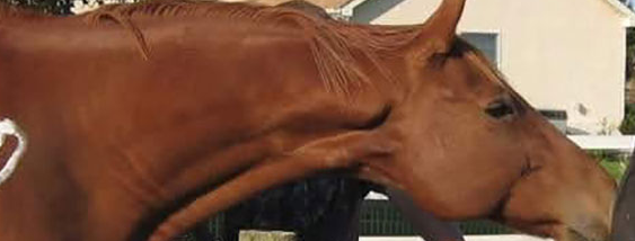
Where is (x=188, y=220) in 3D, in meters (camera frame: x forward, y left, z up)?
(3.39, 0.31, -0.24)

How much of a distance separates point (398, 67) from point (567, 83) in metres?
25.8

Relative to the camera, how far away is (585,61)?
2859 cm

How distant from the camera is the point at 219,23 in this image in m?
3.36

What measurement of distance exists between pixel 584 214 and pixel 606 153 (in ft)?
34.6

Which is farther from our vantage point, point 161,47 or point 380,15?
point 380,15

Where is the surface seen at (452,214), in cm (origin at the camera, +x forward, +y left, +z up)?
(325, -32, -22)

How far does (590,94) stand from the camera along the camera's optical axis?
28763mm

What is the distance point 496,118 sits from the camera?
3.24 metres

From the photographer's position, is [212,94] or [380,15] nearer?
[212,94]

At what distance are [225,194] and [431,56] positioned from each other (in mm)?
606

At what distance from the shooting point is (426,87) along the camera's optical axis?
10.6ft

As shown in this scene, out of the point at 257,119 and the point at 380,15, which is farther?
the point at 380,15

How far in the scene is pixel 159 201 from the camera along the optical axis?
3316mm

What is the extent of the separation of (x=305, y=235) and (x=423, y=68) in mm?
902

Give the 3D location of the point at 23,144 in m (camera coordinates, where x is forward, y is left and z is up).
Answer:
(3.12, 0.66, -0.05)

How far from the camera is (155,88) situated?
3259mm

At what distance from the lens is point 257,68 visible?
327cm

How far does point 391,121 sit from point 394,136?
0.12 ft

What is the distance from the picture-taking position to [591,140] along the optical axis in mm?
11166

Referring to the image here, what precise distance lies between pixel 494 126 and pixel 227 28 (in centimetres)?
68
